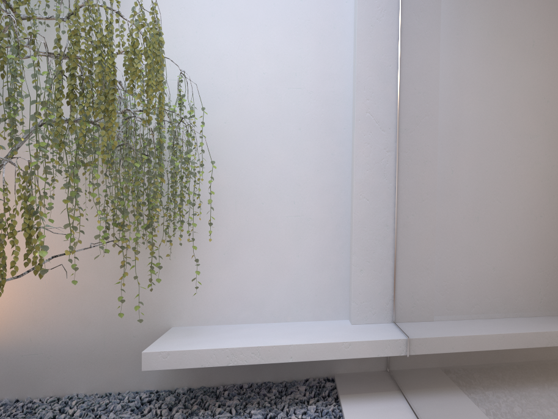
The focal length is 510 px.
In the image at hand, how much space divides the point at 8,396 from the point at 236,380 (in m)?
1.34

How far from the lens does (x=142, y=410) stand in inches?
132

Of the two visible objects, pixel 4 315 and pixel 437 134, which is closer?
pixel 437 134

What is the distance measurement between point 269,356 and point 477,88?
1.88 meters

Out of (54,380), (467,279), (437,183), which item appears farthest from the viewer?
(54,380)

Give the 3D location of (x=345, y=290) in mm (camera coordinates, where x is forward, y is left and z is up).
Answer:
(3668, -466, -573)

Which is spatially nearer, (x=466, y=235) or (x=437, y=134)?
(x=466, y=235)

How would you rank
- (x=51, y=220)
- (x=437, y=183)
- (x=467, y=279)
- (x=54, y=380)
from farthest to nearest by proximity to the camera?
1. (x=54, y=380)
2. (x=51, y=220)
3. (x=437, y=183)
4. (x=467, y=279)

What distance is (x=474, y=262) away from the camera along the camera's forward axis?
1.81 m

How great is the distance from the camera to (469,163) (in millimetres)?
1920

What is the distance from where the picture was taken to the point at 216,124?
3732 mm

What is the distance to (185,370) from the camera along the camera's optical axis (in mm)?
3694

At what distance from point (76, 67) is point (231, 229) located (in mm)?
1399

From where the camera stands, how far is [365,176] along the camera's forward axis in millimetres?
3498

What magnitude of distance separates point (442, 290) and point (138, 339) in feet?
7.29

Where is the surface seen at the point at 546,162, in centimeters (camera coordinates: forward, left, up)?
(126, -69, 13)

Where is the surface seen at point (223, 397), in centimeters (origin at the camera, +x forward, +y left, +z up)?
(342, 32, -119)

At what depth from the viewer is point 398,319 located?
10.8 feet

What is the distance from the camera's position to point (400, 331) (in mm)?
3164

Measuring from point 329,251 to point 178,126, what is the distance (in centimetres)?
124

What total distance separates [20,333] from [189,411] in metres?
1.24

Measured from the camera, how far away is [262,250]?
370 cm
